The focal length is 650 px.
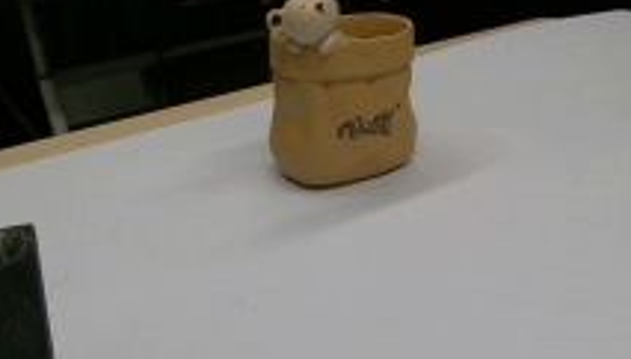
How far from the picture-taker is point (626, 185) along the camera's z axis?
1.096 feet

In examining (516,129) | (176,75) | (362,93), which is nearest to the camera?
(362,93)

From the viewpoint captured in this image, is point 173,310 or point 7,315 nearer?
point 7,315

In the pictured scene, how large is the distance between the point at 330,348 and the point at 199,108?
0.363 m

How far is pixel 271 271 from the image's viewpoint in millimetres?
285

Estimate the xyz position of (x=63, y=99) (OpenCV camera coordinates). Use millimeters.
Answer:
(-648, -203, 1683)

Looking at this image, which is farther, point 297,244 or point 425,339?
point 297,244

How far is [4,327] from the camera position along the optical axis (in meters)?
0.079

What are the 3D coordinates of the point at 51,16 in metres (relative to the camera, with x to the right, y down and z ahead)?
(-0.660, -0.404, 1.656)

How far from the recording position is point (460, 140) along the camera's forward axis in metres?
0.402

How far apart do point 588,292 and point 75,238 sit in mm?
243

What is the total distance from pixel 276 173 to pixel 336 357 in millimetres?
169

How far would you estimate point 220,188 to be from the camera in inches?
14.45

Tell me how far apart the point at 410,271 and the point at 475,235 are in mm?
42

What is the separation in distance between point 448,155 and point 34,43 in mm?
1445

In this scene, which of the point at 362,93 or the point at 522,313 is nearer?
the point at 522,313

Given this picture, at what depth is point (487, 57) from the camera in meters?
0.562

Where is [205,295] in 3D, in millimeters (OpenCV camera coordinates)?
(-47, 49, 271)

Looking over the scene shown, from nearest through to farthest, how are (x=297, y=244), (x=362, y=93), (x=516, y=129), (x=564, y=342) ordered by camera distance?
1. (x=564, y=342)
2. (x=297, y=244)
3. (x=362, y=93)
4. (x=516, y=129)

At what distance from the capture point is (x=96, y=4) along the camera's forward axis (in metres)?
1.833

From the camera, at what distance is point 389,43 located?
0.336m

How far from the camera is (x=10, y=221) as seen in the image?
0.351 meters

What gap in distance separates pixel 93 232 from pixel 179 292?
83mm
